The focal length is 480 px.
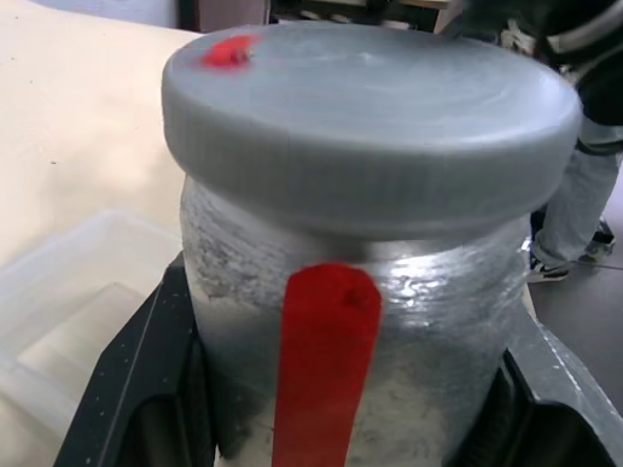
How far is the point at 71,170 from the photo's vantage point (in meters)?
0.340

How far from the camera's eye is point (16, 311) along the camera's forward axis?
22.6cm

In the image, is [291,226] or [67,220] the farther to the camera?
[67,220]

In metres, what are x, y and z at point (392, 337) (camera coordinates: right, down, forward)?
(0.009, 0.012, 0.056)

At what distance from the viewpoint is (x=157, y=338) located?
0.064 meters

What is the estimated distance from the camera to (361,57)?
6.5cm

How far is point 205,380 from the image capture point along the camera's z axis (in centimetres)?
6.7

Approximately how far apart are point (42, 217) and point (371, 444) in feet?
0.955

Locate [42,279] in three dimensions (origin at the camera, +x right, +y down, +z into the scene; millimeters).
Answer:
(-143, 24, 245)

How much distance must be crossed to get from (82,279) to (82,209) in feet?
0.236

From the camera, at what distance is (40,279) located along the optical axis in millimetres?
245

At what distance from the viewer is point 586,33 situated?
252mm

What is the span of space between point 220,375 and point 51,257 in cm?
23.7

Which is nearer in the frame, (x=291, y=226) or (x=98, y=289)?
(x=291, y=226)

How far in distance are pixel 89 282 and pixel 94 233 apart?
43 mm

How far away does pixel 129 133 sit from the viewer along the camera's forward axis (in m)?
0.394

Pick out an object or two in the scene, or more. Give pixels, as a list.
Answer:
- clear plastic box (46, 325)

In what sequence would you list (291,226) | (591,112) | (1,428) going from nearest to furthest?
(291,226), (1,428), (591,112)
